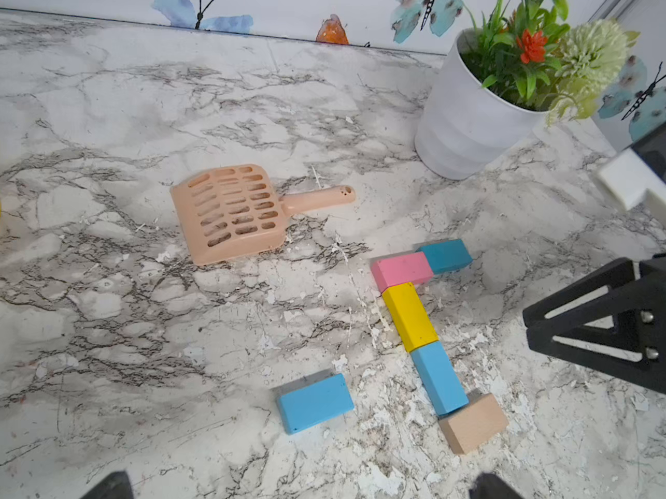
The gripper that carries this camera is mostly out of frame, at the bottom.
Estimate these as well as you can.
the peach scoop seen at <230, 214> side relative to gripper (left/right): left
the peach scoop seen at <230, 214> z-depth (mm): 322
